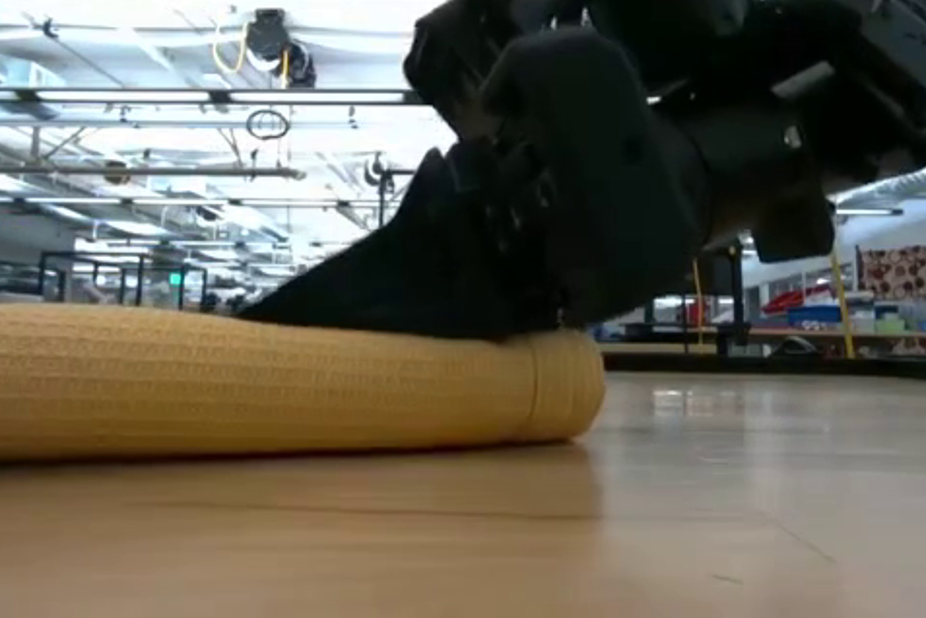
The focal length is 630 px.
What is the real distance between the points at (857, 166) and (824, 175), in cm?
1.6
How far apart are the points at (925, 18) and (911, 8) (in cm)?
0.8
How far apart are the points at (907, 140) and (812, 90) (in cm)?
4.1
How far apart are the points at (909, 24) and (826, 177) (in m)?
0.06
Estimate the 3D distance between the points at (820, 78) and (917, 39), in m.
0.04
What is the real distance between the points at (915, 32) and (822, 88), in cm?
4.4
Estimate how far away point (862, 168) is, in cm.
24.8
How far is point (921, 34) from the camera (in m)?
0.25
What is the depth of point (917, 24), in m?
0.25
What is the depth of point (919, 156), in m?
0.25
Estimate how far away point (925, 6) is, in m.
0.27
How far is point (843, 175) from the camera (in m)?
0.26
